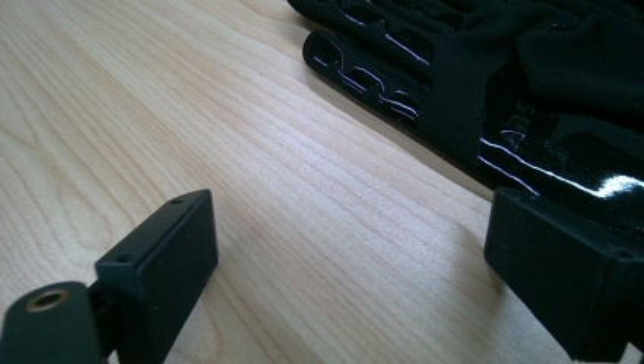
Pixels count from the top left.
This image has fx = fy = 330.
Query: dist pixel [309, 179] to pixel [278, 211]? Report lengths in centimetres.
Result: Best guess: 1.5 cm.
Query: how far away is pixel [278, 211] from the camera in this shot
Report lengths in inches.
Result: It's about 4.3 in away.
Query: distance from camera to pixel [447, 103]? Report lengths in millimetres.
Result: Roughly 113 mm.
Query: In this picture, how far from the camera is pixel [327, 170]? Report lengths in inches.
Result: Looks like 4.6 in.
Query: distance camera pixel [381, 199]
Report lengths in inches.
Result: That's 4.4 in.
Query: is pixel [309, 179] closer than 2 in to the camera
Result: no
